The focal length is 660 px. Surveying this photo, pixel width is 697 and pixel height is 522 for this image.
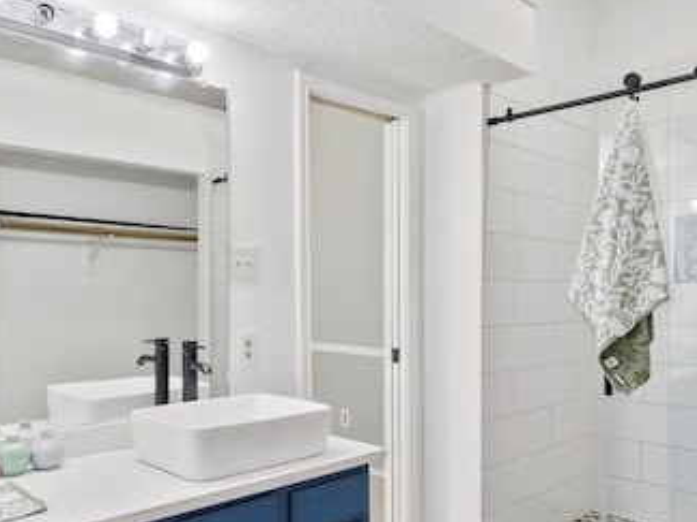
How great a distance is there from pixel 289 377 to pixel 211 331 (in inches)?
16.7

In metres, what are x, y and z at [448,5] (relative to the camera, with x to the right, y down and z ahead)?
(0.35, -0.91, 2.42)

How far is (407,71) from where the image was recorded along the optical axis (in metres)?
2.83

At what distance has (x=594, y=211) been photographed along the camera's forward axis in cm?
253

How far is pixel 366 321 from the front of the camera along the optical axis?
434cm

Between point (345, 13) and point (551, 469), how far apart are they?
2416 mm

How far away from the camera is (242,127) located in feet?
8.02

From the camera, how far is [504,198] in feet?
10.3

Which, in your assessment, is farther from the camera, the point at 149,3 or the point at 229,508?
the point at 149,3

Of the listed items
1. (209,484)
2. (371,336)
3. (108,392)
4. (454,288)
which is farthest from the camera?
(371,336)

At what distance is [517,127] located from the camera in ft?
10.4

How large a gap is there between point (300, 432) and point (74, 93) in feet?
4.04

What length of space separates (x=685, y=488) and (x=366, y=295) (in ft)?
6.89

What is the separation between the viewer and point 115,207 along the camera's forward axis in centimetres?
207

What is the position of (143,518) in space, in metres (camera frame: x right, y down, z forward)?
(-0.48, 0.60, 1.48)

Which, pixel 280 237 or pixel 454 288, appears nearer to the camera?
pixel 280 237

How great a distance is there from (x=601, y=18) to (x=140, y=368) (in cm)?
313

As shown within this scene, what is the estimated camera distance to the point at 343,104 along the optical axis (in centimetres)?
288

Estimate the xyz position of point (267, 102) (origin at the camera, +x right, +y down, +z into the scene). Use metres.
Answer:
(-0.31, -0.60, 2.53)

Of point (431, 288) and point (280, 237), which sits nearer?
point (280, 237)

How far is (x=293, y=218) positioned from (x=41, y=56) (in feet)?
3.43

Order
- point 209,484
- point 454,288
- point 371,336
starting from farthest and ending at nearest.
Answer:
point 371,336
point 454,288
point 209,484

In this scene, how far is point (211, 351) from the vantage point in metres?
2.30
